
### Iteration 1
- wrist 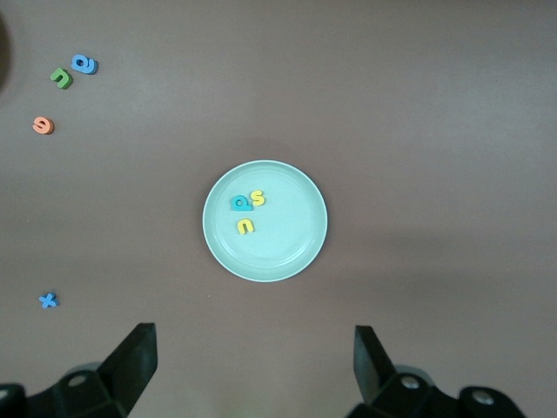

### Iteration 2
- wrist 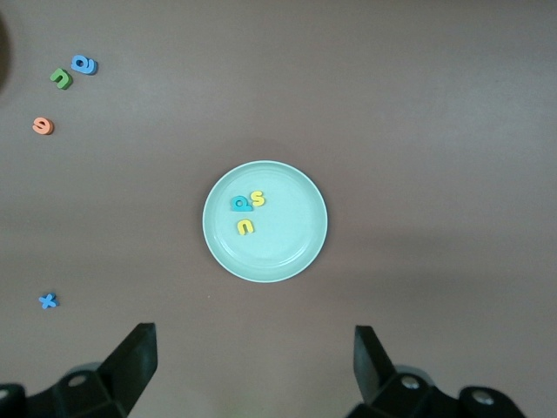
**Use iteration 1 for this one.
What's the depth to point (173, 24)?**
It's roughly 50.8 cm from the lens.

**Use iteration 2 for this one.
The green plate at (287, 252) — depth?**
Estimated at 56.6 cm.

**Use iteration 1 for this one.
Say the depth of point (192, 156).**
54.3 cm, roughly.

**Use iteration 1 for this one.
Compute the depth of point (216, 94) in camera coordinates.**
Approximately 52.6 cm.

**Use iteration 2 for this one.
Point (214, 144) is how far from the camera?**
Point (214, 144) sits about 53.9 cm away.

